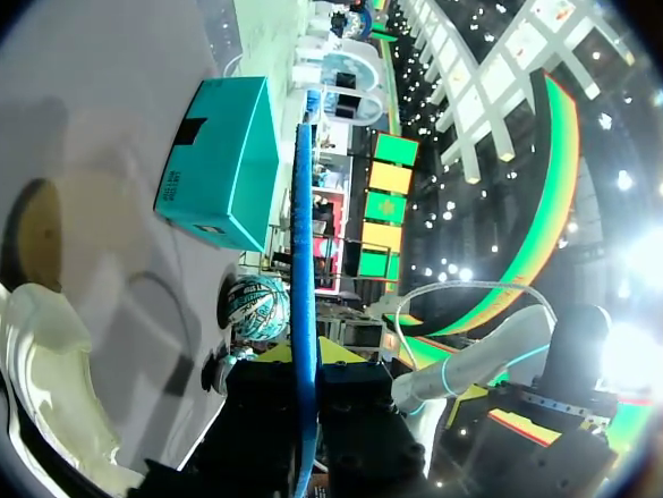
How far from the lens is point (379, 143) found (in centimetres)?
652.6

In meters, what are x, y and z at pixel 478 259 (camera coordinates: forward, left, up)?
(4.767, -3.387, -0.225)

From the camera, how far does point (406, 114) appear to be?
7466 millimetres

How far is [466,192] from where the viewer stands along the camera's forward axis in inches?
210.37

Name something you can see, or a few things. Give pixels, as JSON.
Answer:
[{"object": "shoe", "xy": [44, 364]}, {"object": "insole", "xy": [303, 241]}]

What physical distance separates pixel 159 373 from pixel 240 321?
0.367 meters

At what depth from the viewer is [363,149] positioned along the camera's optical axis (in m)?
6.880

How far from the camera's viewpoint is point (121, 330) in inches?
9.28

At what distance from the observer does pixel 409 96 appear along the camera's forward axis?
7.348m

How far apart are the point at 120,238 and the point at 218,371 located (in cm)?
52.2

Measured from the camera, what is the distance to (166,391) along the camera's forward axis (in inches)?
13.49

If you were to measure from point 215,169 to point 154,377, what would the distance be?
1.298 feet

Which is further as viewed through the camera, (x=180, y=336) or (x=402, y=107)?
(x=402, y=107)

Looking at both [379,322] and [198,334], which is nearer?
[198,334]

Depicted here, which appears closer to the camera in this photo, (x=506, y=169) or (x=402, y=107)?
(x=506, y=169)

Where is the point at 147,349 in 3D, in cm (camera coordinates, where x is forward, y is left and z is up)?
(30.1, 31.9, -17.7)

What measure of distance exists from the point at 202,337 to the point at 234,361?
0.139 m

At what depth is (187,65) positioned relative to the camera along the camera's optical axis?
27.8 centimetres
